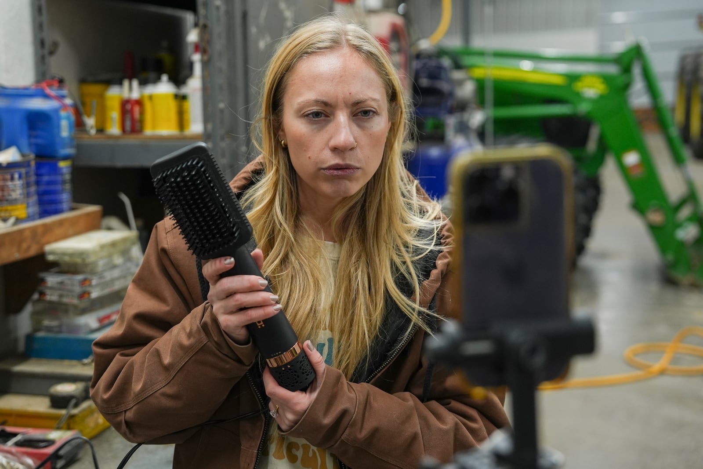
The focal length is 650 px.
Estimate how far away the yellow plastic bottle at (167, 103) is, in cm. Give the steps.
Edge pixels: (163, 73), (167, 133)
True span across the view: about 19.3 cm
Apparent span = sqrt((167 - 163)^2 + (133 - 73)^2) = 60 px
Depth = focal length * true span / apparent span = 650 * 19.3 / 60 = 209.1 cm
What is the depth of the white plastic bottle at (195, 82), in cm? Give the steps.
Edge pixels: (194, 42), (197, 133)
True span across the view: about 28.8 cm
Apparent span = sqrt((197 - 194)^2 + (133 - 42)^2) = 91 px
Depth = focal length * true span / apparent span = 650 * 28.8 / 91 = 205.7 cm
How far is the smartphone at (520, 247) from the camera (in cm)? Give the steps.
Edge pixels: (512, 146), (512, 322)
True span across the view: about 12.0 cm
Apparent span = 322 - 146 = 176 px
Depth = focal length * true span / apparent span = 650 * 12.0 / 176 = 44.3 cm
